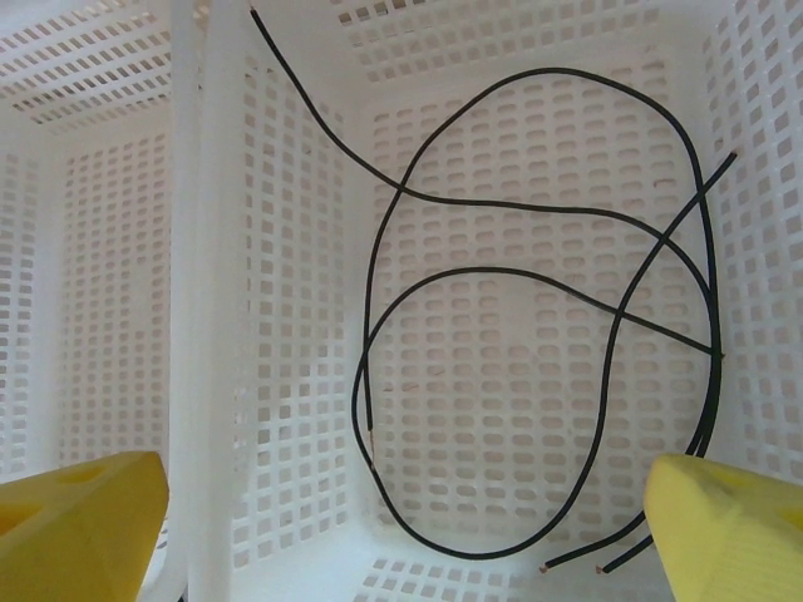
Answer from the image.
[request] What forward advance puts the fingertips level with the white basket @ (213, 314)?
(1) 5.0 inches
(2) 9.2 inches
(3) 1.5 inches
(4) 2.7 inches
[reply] (1) 5.0 inches
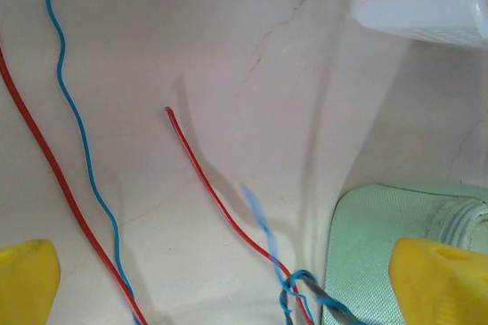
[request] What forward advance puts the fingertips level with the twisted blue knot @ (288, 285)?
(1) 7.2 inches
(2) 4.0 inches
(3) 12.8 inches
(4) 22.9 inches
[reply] (2) 4.0 inches
